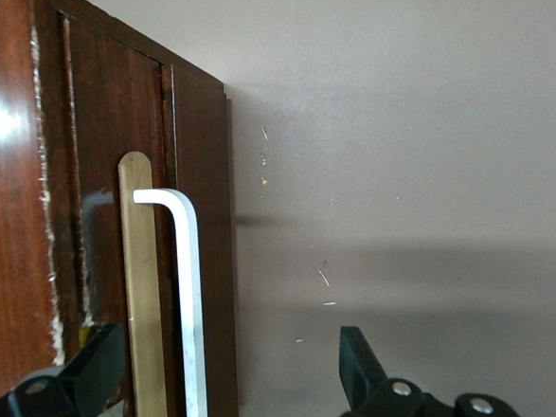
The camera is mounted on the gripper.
Operator: How far forward along the gripper's axis does the white handle sit relative to the gripper's fingertips (meters)? Return JSON.
Robot: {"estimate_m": 0.032}
Operator: sideways + vertical offset from gripper axis to the white handle
[meters] Return JSON. Positive means left and down.
Robot: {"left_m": 0.030, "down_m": -0.056}
